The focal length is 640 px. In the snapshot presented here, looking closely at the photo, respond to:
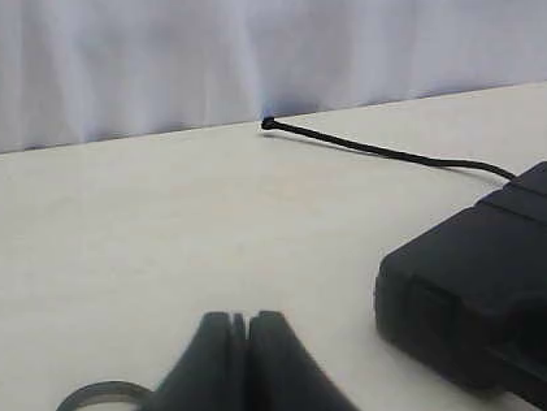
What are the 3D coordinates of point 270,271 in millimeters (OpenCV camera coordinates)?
(-2, 48, 469)

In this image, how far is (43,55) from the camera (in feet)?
1.997

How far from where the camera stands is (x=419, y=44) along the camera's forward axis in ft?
2.458

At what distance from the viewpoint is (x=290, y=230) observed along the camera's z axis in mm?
517

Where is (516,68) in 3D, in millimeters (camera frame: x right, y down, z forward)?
(300, -169, 813)

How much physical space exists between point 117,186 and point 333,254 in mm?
221

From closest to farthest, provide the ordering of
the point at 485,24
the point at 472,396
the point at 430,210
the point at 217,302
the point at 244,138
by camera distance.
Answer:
the point at 472,396 < the point at 217,302 < the point at 430,210 < the point at 244,138 < the point at 485,24

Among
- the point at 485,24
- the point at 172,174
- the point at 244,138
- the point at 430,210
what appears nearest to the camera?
the point at 430,210

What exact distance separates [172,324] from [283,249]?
11.7 cm

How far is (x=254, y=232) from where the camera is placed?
1.692ft

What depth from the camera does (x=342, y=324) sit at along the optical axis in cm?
41.7

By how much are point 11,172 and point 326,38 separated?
0.358 metres

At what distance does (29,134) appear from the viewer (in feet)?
2.113

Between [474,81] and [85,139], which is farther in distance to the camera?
[474,81]

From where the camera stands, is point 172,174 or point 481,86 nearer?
point 172,174

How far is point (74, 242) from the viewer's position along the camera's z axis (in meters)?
0.505

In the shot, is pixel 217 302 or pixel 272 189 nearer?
pixel 217 302

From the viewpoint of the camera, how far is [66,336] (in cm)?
40.8

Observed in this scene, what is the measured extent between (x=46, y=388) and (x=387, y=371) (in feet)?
0.657

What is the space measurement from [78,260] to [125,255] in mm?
35

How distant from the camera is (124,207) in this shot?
0.553 metres

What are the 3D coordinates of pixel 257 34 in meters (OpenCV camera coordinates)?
(-0.017, -0.179, 0.676)

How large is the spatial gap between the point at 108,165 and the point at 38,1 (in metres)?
0.160
